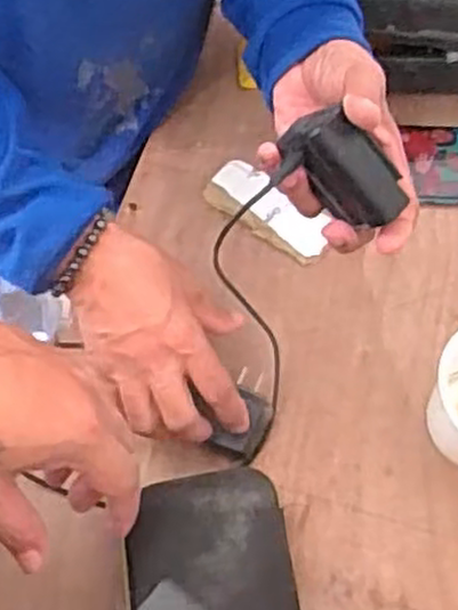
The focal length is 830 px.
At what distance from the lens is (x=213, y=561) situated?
0.505 meters

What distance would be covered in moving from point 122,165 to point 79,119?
0.075 m

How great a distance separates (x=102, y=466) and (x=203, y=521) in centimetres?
10.7

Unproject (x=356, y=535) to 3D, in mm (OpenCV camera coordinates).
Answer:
(85, 152, 567)

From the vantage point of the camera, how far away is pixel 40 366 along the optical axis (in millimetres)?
414

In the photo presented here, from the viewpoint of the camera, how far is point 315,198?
1.608ft

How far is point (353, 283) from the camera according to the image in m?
0.645

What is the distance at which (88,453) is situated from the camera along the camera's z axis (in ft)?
1.383

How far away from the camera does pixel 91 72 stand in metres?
0.586

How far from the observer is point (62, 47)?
55.3 cm

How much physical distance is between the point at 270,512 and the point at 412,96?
38.5 cm

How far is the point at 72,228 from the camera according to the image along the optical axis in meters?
0.505

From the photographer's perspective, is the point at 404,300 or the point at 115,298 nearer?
the point at 115,298

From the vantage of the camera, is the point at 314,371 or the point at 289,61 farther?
the point at 314,371

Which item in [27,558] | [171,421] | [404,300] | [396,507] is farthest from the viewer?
[404,300]

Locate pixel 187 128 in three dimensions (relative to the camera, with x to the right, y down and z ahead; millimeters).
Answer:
(-35, -149, 687)

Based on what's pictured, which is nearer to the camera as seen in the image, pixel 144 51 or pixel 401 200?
pixel 401 200

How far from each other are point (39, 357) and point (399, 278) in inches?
12.82

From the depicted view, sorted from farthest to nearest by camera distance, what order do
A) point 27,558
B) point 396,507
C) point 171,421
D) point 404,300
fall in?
point 404,300, point 396,507, point 171,421, point 27,558

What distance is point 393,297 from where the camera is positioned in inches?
25.25

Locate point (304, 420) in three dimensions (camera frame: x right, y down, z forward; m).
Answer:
(0.053, 0.081, 0.596)

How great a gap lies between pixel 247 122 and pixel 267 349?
209mm

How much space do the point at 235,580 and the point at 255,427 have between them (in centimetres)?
10.7
